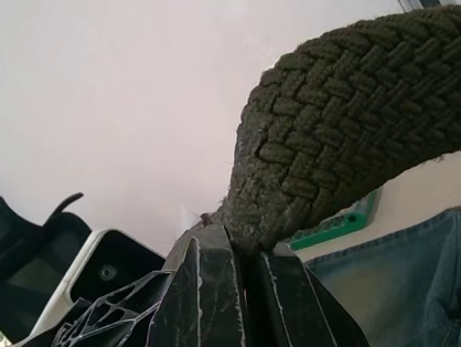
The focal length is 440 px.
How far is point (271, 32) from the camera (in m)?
0.858
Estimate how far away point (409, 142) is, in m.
0.082
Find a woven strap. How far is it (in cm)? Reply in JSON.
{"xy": [374, 95], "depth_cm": 8.0}
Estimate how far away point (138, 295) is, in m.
0.126
